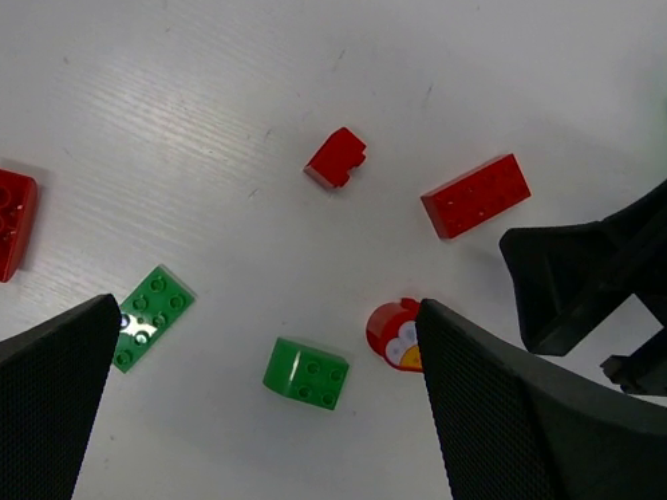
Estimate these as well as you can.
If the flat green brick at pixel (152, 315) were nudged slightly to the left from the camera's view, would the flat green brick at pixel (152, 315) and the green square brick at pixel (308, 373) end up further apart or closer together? further apart
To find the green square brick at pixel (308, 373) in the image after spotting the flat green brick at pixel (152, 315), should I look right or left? right
